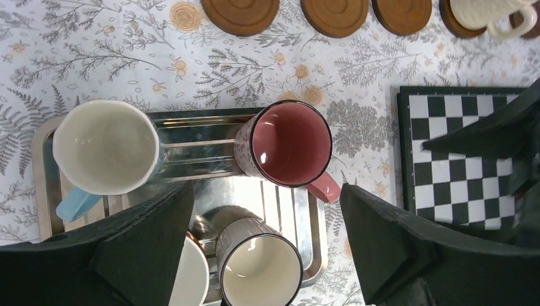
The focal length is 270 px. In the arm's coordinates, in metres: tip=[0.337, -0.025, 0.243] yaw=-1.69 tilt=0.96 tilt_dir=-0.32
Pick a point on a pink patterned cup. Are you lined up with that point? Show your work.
Pink patterned cup: at (284, 139)
Spot straight below the gripper: (223, 178)
Gap right in the picture ≈ 0.080 m
Gap up in the picture ≈ 0.053 m
Picture right, in the arm's axes = (cos(yaw), sin(yaw)) = (cos(-1.69), sin(-1.69)) = (-0.119, -0.993)
Picture up, in the arm's axes = (-sin(yaw), cos(yaw)) = (0.993, -0.119)
Move = gap right · picture right + gap up · picture up = 0.080 · (-0.119, -0.993) + 0.053 · (0.993, -0.119) = (0.043, -0.086) m
Target = tip + move = (0.337, -0.025) + (0.043, -0.086) = (0.380, -0.111) m
Length of the move = √(0.043² + (-0.086)²) = 0.096 m
Lined up (within 0.02 m)? 0.096 ≥ 0.02, so no
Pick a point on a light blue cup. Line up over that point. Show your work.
Light blue cup: at (107, 148)
Spot straight below the gripper: (223, 178)
Gap right in the picture ≈ -0.135 m
Gap up in the picture ≈ 0.037 m
Picture right, in the arm's axes = (cos(yaw), sin(yaw)) = (cos(-1.69), sin(-1.69)) = (-0.119, -0.993)
Picture up, in the arm's axes = (-sin(yaw), cos(yaw)) = (0.993, -0.119)
Move = gap right · picture right + gap up · picture up = -0.135 · (-0.119, -0.993) + 0.037 · (0.993, -0.119) = (0.053, 0.130) m
Target = tip + move = (0.337, -0.025) + (0.053, 0.130) = (0.390, 0.105) m
Length of the move = √(0.053² + 0.130²) = 0.140 m
Lined up before the move (within 0.02 m)? 0.140 ≥ 0.02, so no
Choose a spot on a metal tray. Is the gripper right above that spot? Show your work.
Metal tray: at (197, 132)
Spot straight below the gripper: (223, 178)
Gap right in the picture ≈ -0.035 m
Gap up in the picture ≈ 0.061 m
Picture right, in the arm's axes = (cos(yaw), sin(yaw)) = (cos(-1.69), sin(-1.69)) = (-0.119, -0.993)
Picture up, in the arm's axes = (-sin(yaw), cos(yaw)) = (0.993, -0.119)
Move = gap right · picture right + gap up · picture up = -0.035 · (-0.119, -0.993) + 0.061 · (0.993, -0.119) = (0.065, 0.027) m
Target = tip + move = (0.337, -0.025) + (0.065, 0.027) = (0.402, 0.002) m
Length of the move = √(0.065² + 0.027²) = 0.070 m
Lined up (within 0.02 m)? 0.070 ≥ 0.02, so no
